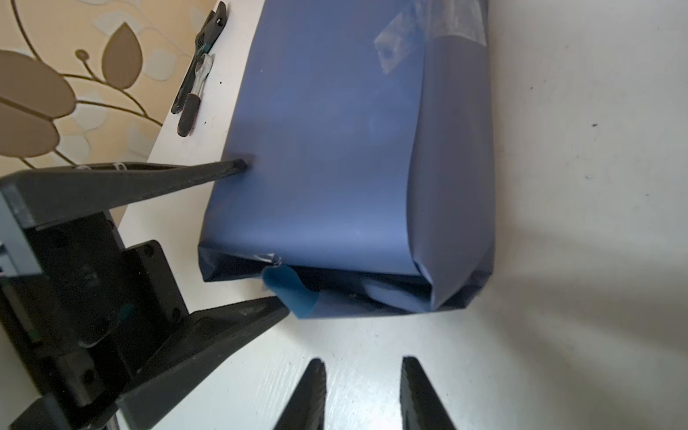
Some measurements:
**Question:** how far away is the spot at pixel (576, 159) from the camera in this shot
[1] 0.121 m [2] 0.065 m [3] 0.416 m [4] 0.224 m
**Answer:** 1

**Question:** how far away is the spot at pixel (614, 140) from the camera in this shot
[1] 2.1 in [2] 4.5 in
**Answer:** 2

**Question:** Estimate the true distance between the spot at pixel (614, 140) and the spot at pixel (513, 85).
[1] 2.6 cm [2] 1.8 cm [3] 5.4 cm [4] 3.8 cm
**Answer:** 3

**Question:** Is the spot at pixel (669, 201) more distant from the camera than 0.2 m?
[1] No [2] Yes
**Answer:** 1

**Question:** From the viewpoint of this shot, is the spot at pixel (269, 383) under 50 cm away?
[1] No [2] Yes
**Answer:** 2

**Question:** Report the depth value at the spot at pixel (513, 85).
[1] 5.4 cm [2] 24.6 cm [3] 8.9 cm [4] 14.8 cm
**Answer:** 4

